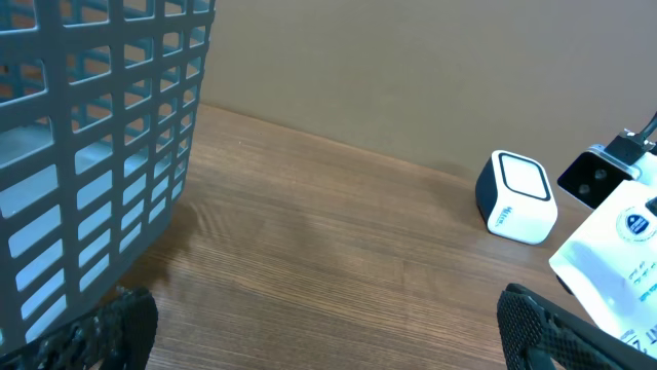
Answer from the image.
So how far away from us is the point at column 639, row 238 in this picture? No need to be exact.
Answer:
Roughly 18 centimetres.
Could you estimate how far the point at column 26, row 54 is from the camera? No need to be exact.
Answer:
Looks like 11 centimetres.
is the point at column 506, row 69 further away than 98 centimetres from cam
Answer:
no
